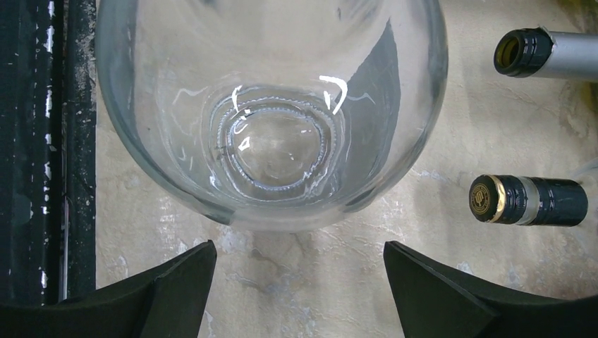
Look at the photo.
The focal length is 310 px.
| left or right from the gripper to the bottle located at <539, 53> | Right. |
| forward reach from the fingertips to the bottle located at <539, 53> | 95 mm. |
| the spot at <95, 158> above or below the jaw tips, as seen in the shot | Above. |
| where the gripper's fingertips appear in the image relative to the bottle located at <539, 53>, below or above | Below. |
